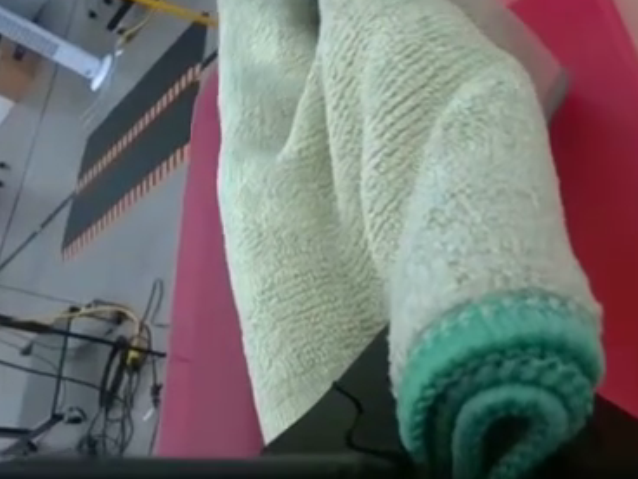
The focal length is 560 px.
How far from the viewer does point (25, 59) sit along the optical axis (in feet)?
16.696

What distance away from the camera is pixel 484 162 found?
0.255 ft

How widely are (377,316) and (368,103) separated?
43mm

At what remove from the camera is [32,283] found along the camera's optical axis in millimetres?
3714

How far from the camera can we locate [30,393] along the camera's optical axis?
9.441 feet

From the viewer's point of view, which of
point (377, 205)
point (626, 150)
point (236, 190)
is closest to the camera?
point (377, 205)

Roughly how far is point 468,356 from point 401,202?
4.0 cm

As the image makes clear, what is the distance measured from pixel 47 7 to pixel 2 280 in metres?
2.130

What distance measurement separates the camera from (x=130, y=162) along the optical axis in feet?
10.395

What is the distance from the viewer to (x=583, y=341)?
0.190 feet

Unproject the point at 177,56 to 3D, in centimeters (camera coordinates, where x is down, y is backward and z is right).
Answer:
(-100.6, -321.1, -76.4)

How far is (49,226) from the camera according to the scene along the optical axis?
389.1 cm

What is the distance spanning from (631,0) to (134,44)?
4.148 metres

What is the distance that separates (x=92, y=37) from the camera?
4524 millimetres

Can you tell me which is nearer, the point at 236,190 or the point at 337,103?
the point at 337,103

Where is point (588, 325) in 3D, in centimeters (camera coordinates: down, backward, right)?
(1.0, -5.9, 3.0)

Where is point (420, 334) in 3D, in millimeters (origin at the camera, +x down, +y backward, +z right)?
(11, -62, 12)

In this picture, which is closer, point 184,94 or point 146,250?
point 146,250

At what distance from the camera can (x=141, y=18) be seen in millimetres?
4033

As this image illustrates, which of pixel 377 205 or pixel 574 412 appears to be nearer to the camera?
pixel 574 412

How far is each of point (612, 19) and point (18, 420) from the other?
322.2 cm

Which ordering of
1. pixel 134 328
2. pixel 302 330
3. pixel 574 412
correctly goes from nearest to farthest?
pixel 574 412
pixel 302 330
pixel 134 328

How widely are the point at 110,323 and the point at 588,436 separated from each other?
2752mm
